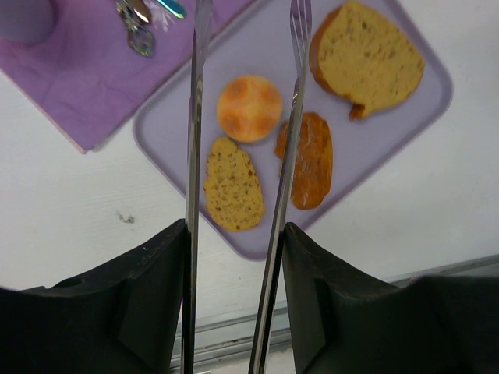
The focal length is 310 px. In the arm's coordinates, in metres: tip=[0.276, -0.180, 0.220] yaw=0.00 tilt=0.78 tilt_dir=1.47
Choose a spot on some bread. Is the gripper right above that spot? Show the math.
Bread: pixel (249, 107)
Where the gripper would land: (224, 190)
Gap right in the picture ≈ 0.024 m
Gap up in the picture ≈ 0.082 m
Picture right, in the arm's axes = (cos(yaw), sin(yaw)) = (cos(0.00), sin(0.00)) = (1.000, 0.000)
Picture up, in the arm's axes = (-sin(yaw), cos(yaw)) = (0.000, 1.000)
Move = gap right × picture right + gap up × picture up = 0.024 × (1.000, 0.000) + 0.082 × (0.000, 1.000) = (0.024, 0.082) m
Target = tip + move = (0.276, -0.180) + (0.024, 0.082) = (0.300, -0.098) m
Distance to move = √(0.024² + 0.082²) = 0.085 m
Lined up (within 0.02 m)? 0.085 ≥ 0.02, so no
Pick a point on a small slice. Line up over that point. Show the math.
Small slice: pixel (232, 186)
Where the gripper would land: (224, 190)
Gap right in the picture ≈ 0.009 m
Gap up in the picture ≈ 0.004 m
Picture right, in the arm's axes = (cos(yaw), sin(yaw)) = (cos(0.00), sin(0.00)) = (1.000, 0.000)
Picture up, in the arm's axes = (-sin(yaw), cos(yaw)) = (0.000, 1.000)
Move = gap right × picture right + gap up × picture up = 0.009 × (1.000, 0.000) + 0.004 × (0.000, 1.000) = (0.009, 0.004) m
Target = tip + move = (0.276, -0.180) + (0.009, 0.004) = (0.285, -0.176) m
Distance to move = √(0.009² + 0.004²) = 0.010 m
Lined up already (within 0.02 m)? 0.010 < 0.02, so yes
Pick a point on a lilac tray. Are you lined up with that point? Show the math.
Lilac tray: pixel (168, 125)
Where the gripper would land: (224, 190)
Gap right in the picture ≈ -0.060 m
Gap up in the picture ≈ 0.069 m
Picture right, in the arm's axes = (cos(yaw), sin(yaw)) = (cos(0.00), sin(0.00)) = (1.000, 0.000)
Picture up, in the arm's axes = (-sin(yaw), cos(yaw)) = (0.000, 1.000)
Move = gap right × picture right + gap up × picture up = -0.060 × (1.000, 0.000) + 0.069 × (0.000, 1.000) = (-0.060, 0.069) m
Target = tip + move = (0.276, -0.180) + (-0.060, 0.069) = (0.216, -0.111) m
Distance to move = √((-0.060)² + 0.069²) = 0.091 m
Lined up (within 0.02 m)? 0.091 ≥ 0.02, so no
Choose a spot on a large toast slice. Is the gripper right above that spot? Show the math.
Large toast slice: pixel (366, 58)
Where the gripper would land: (224, 190)
Gap right in the picture ≈ 0.144 m
Gap up in the picture ≈ 0.136 m
Picture right, in the arm's axes = (cos(yaw), sin(yaw)) = (cos(0.00), sin(0.00)) = (1.000, 0.000)
Picture up, in the arm's axes = (-sin(yaw), cos(yaw)) = (0.000, 1.000)
Move = gap right × picture right + gap up × picture up = 0.144 × (1.000, 0.000) + 0.136 × (0.000, 1.000) = (0.144, 0.136) m
Target = tip + move = (0.276, -0.180) + (0.144, 0.136) = (0.420, -0.044) m
Distance to move = √(0.144² + 0.136²) = 0.198 m
Lined up (within 0.02 m)? 0.198 ≥ 0.02, so no
